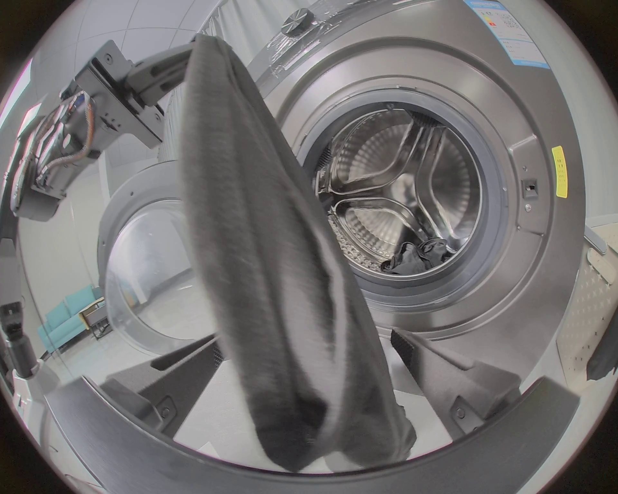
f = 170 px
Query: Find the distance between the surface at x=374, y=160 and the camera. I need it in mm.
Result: 449 millimetres
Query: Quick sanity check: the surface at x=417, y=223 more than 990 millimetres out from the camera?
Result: no
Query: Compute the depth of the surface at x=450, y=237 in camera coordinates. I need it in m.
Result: 0.384 metres
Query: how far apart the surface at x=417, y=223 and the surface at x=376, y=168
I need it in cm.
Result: 20.4 centimetres
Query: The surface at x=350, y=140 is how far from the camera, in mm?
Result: 477 millimetres
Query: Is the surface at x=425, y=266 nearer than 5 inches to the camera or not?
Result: no
